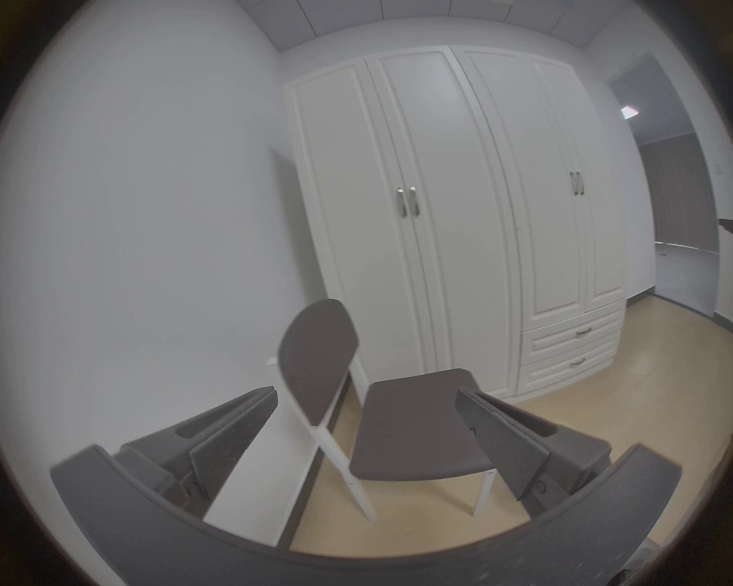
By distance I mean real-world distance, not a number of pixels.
[request] Tell me the distance between pixel (354, 292) and pixel (225, 233).
[reply] 20.7 inches
[request] Work out how far pixel (225, 233) is from the camera's viewpoint.
[reply] 22.8 inches
[request] How far is pixel (185, 242) from where the picture was taken?
[reply] 16.7 inches
[request] Okay, how far behind pixel (228, 366) does pixel (525, 313) sit?
[reply] 8.0 inches
